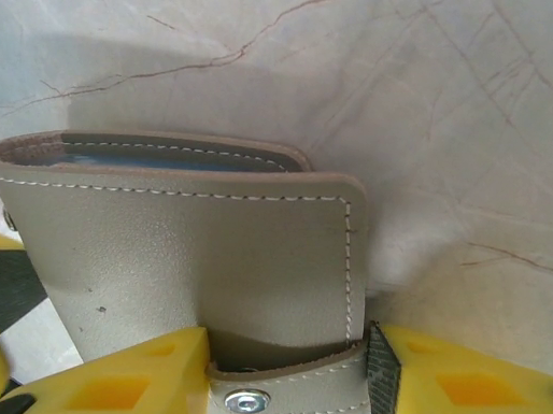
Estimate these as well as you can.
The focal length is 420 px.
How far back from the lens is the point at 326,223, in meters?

~0.072 meters

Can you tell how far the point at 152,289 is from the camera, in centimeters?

~8.9 centimeters

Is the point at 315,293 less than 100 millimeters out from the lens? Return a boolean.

true

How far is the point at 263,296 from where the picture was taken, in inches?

~3.2 inches

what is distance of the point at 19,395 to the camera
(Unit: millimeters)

~65 millimeters

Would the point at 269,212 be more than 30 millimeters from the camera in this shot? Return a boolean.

true

